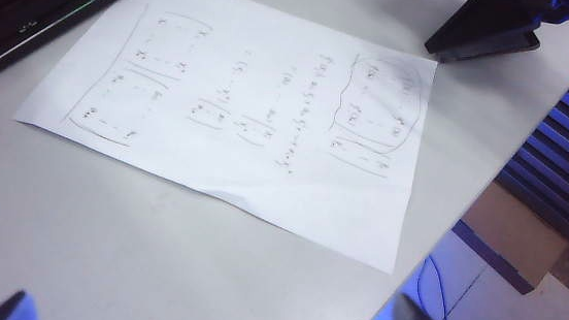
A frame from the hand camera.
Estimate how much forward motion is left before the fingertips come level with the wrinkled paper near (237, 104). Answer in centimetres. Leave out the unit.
27.2
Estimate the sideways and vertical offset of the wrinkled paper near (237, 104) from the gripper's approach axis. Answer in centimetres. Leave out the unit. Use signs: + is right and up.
-0.9, -10.1
